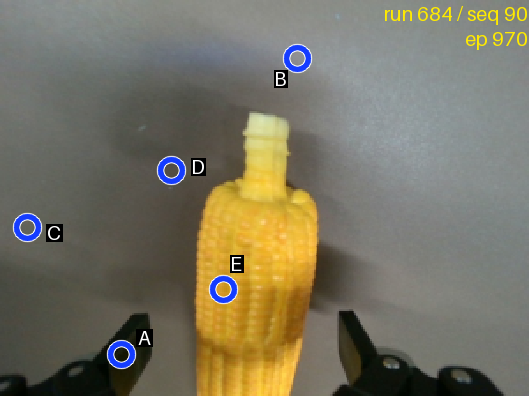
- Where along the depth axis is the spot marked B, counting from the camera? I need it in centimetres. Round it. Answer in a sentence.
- In camera coordinates, the spot marked B has a depth of 14 cm.
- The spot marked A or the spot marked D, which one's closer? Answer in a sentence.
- Comparing the spot marked D with the spot marked A, the nearer to the camera is the spot marked A.
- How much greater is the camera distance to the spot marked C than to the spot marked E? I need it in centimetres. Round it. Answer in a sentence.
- The spot marked C is more remote from the camera than the spot marked E by 4 cm.
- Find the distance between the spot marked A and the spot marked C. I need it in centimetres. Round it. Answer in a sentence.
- The Euclidean distance from the spot marked A to the spot marked C measures 10 cm.
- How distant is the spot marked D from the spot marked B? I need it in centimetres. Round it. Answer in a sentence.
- The vector from the spot marked B to the spot marked D has a length of 8 cm.
